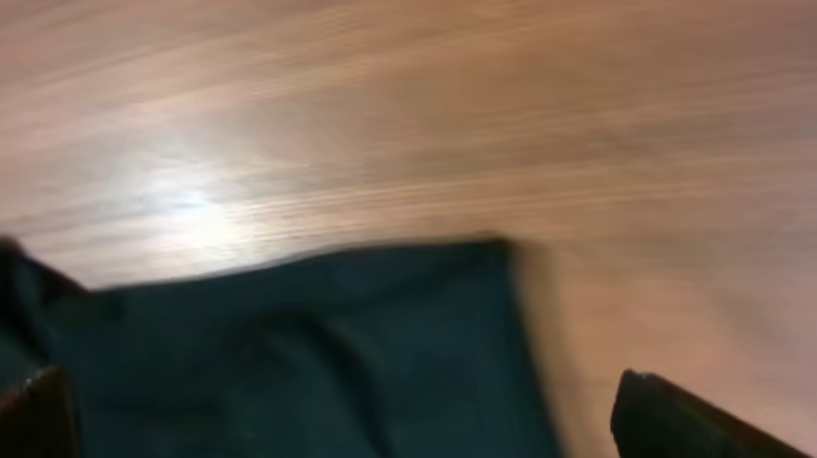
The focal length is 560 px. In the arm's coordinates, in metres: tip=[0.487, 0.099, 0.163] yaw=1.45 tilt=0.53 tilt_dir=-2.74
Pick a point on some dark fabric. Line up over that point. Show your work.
Dark fabric: at (319, 379)
Going straight down, the gripper lands at: (462, 278)
Gap right in the image ~ -0.067 m
Gap up in the image ~ -0.051 m
Image right, in the arm's axes = (cos(yaw), sin(yaw)) = (cos(1.45), sin(1.45)) = (0.121, 0.993)
Image up, in the arm's axes = (-sin(yaw), cos(yaw)) = (-0.993, 0.121)
Move = gap right * image right + gap up * image up = -0.067 * (0.121, 0.993) + (-0.051) * (-0.993, 0.121) = (0.043, -0.073) m
New position = tip + move = (0.487, 0.099) + (0.043, -0.073) = (0.530, 0.026) m
Distance to move = sqrt(0.043**2 + (-0.073)**2) = 0.085 m
Lined up before moving (within 0.02 m)? 0.085 >= 0.02, so no
